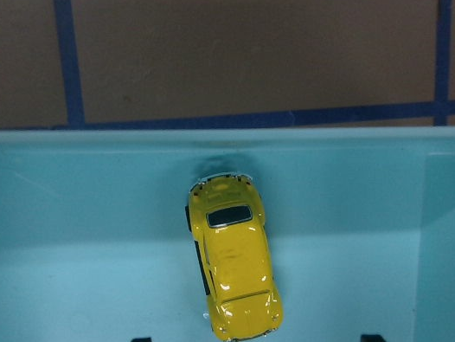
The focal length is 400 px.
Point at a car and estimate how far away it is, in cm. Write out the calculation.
Location: (226, 216)
Edge pixels: (216, 175), (252, 338)
Size in pixels = sqrt((252 - 216)^2 + (338 - 175)^2) = 167 px
Physical size ≈ 9.5 cm
Depth = focal length * physical size / size in pixels = 400 * 9.5 / 167 = 22.8 cm
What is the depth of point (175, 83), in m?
0.25
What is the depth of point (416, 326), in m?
0.29
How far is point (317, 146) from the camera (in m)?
0.26
